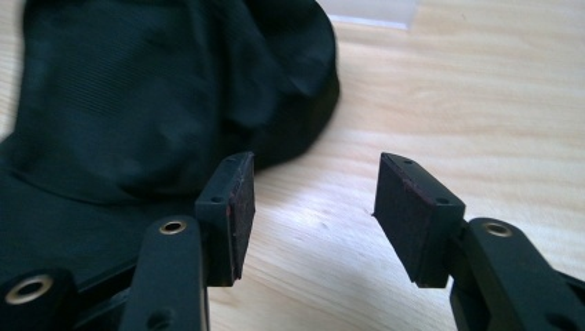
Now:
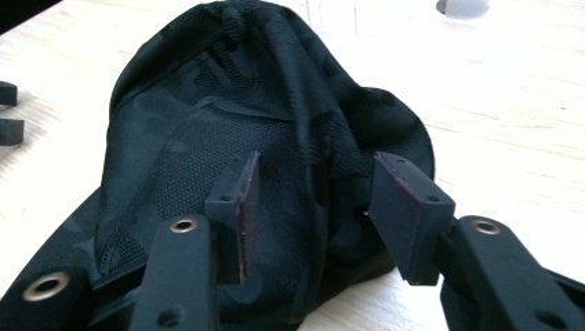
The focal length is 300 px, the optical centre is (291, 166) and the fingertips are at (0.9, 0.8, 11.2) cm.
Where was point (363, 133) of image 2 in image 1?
[263, 17]
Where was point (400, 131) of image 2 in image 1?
[300, 14]
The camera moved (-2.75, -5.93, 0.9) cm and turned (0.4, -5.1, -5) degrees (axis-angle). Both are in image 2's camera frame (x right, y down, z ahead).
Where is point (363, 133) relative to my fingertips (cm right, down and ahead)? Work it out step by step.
Same point in image 1: (263, 17)
Lens distortion: small
With the camera's turn undone = (263, 17) rotated by (-0.4, 5.1, 5) degrees = (303, 19)
Parallax in y = 19 - 133 = -114 px
Pixels from centre = 19 - 166 = -147 px
Depth = (focal length * move down - pixels from centre * move ahead) / parallax = (300 * (-5.93) - (-147) * 0.9) / (-114) = (-1779 - (-132.3)) / (-114) = -1646.7 / (-114) = 14.4 cm
Right of the camera = (x - centre x) * depth / focal length = (363 - 291) * 14.4 / 300 = 3.5 cm
Down from the camera = (y - centre y) * depth / focal length = (133 - 166) * 14.4 / 300 = -1.6 cm
Offset = (right, down, depth) - fingertips = (3.5, -1.6, 14.4) - (0.9, 0.8, 11.2) = (2.6, -2.4, 3.2) cm
If I closed now, would that point be between the fingertips? no
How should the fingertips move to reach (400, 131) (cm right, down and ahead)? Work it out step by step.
Same point in image 1: (300, 14)
Lens distortion: small
With the camera's turn undone = (300, 14) rotated by (-0.4, 5.1, 5) degrees = (340, 18)
Parallax in y = 18 - 131 = -113 px
Pixels from centre = 18 - 166 = -148 px
Depth = (focal length * move down - pixels from centre * move ahead) / parallax = (300 * (-5.93) - (-148) * 0.9) / (-113) = (-1779 - (-133.2)) / (-113) = -1645.8 / (-113) = 14.6 cm
Right of the camera = (x - centre x) * depth / focal length = (400 - 291) * 14.6 / 300 = 5.3 cm
Down from the camera = (y - centre y) * depth / focal length = (131 - 166) * 14.6 / 300 = -1.7 cm
Offset = (right, down, depth) - fingertips = (5.3, -1.7, 14.6) - (0.9, 0.8, 11.2) = (4.4, -2.5, 3.4) cm
If I closed now, would that point be between the fingertips? no
